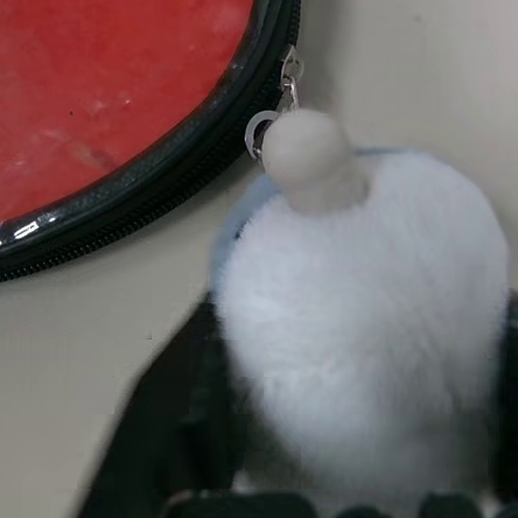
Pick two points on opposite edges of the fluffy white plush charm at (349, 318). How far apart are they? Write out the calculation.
Actual span ≈ 4.6 cm
Edge pixels: (216, 305), (500, 333)
Apparent span = sqrt((500 - 216)^2 + (333 - 305)^2) = 285 px
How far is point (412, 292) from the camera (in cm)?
6.7
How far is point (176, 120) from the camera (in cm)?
12.4
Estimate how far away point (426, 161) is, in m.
0.077
